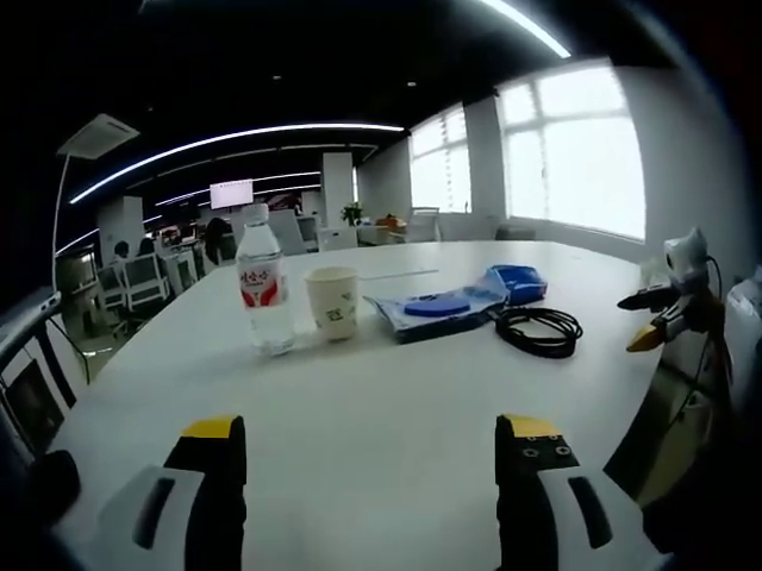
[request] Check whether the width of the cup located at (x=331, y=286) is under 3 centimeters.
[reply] No
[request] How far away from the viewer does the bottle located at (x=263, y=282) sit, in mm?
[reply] 253 millimeters
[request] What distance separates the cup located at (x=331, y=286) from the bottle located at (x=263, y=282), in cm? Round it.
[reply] 8 centimeters
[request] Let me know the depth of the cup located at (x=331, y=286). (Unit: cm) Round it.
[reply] 29 centimeters
